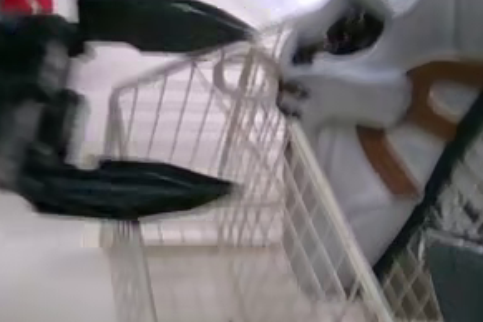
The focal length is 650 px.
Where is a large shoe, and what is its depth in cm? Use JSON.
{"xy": [405, 62], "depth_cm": 22.6}
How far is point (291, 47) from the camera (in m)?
0.26
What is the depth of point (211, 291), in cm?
35.2
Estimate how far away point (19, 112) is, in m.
0.25
